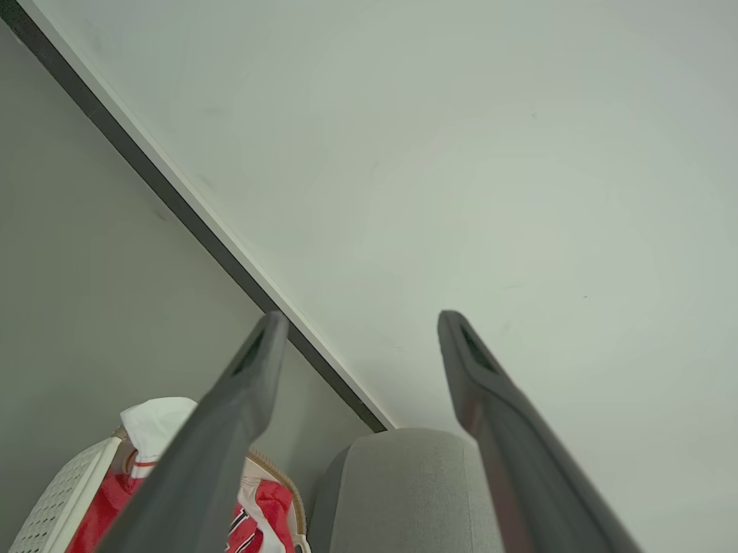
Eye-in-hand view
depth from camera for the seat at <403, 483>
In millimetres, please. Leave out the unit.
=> 595
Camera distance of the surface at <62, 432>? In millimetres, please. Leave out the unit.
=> 411
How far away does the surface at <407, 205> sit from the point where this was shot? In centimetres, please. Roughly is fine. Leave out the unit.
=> 65
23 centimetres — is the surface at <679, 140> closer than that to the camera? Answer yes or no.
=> no
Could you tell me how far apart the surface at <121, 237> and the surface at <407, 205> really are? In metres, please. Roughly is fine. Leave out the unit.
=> 0.48
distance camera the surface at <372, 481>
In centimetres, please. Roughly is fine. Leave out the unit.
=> 62
